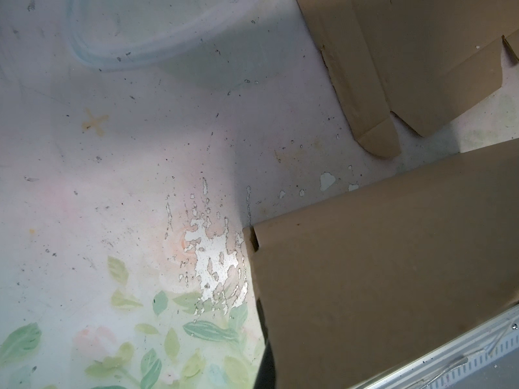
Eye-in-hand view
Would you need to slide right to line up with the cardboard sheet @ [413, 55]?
Yes
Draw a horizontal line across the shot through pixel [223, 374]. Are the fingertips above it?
Yes.
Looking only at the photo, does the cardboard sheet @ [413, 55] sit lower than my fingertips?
No.
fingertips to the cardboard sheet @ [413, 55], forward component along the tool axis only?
22.5 centimeters.
